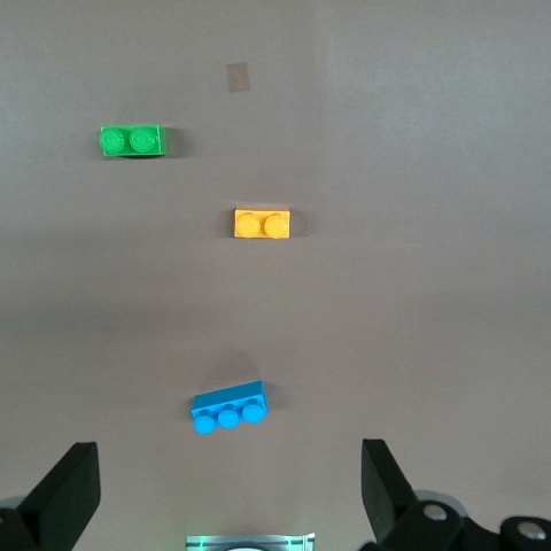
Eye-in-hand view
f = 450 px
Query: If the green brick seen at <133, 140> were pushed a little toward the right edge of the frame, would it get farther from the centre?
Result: no
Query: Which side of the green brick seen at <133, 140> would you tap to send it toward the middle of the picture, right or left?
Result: left
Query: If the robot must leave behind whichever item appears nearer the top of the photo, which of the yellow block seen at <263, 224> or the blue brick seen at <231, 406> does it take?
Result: the blue brick
